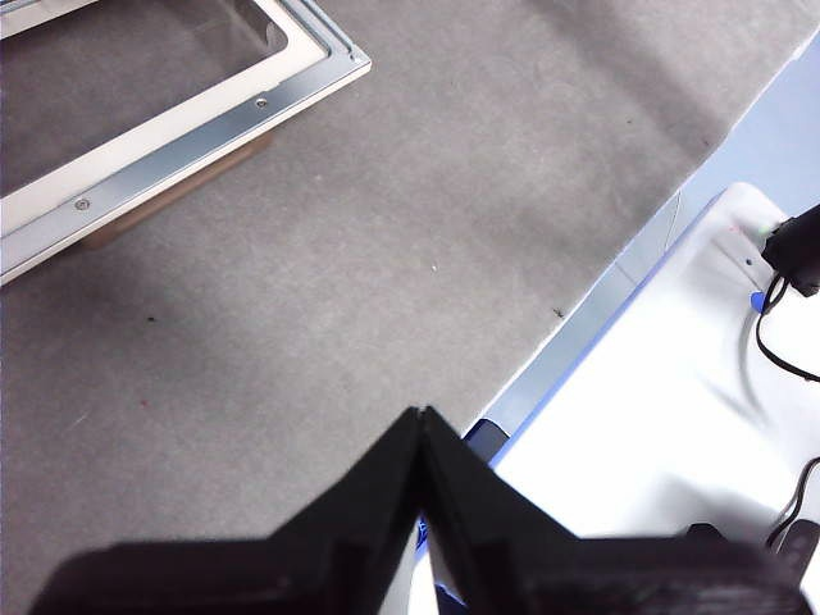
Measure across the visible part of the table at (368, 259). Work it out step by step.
Actual span: about 22.9 cm
Opposite edges: (266, 147), (492, 395)
Span in pixels = sqrt((492 - 266)^2 + (395 - 147)^2) = 336 px
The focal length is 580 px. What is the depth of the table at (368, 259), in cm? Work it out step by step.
Depth = focal length * actual span / span in pixels = 580 * 22.9 / 336 = 39.5 cm
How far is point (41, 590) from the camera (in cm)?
28.5
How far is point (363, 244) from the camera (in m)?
0.398
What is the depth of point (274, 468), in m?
0.334
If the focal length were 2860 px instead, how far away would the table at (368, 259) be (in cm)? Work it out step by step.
Depth = focal length * actual span / span in pixels = 2860 * 22.9 / 336 = 194.9 cm
